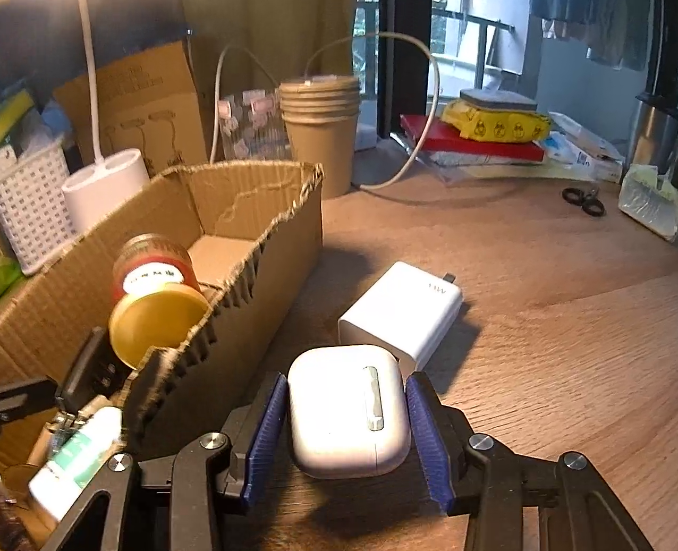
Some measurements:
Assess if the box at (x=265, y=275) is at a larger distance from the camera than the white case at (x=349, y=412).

yes

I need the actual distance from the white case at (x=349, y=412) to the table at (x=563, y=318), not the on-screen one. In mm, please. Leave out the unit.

171

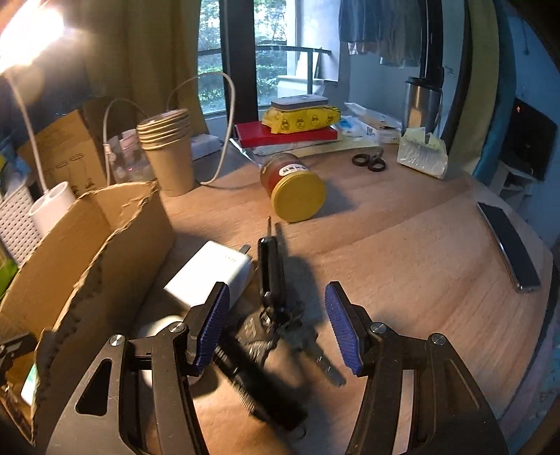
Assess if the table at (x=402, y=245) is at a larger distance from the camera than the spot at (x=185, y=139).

no

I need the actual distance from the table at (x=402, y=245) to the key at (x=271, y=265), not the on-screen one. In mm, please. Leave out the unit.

142

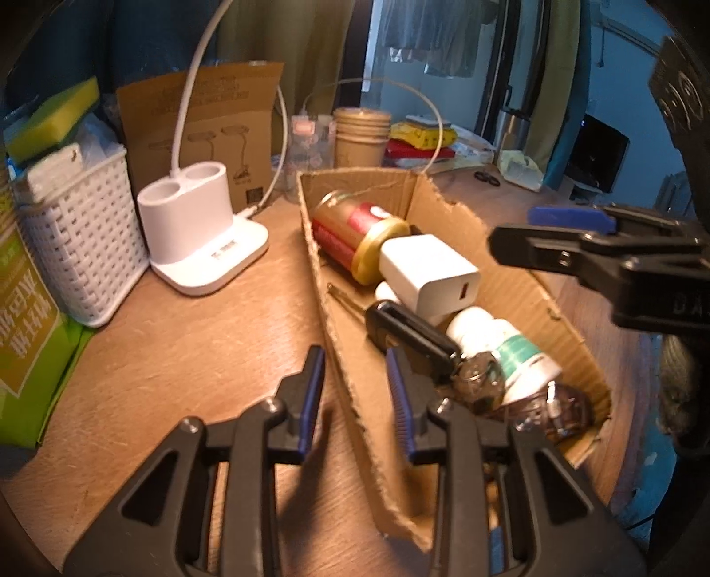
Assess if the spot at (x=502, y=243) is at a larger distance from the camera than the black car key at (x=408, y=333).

no

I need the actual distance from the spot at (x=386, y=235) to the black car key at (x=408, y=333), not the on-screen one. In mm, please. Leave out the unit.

73

